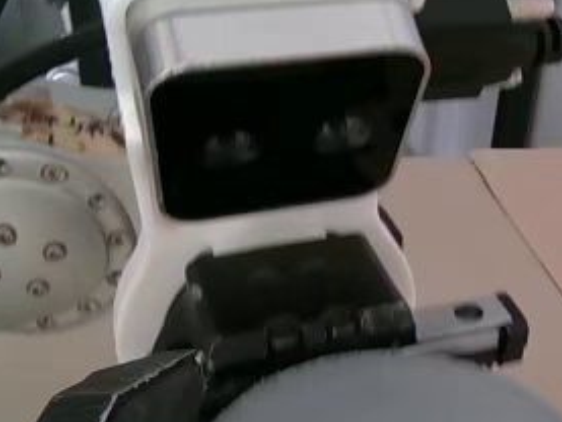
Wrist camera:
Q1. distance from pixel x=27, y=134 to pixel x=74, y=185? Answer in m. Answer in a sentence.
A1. The distance is about 0.017 m.

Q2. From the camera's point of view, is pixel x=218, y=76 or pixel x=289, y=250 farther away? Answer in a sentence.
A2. I think pixel x=289, y=250.

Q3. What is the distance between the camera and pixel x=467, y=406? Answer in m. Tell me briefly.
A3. About 0.098 m from the camera.

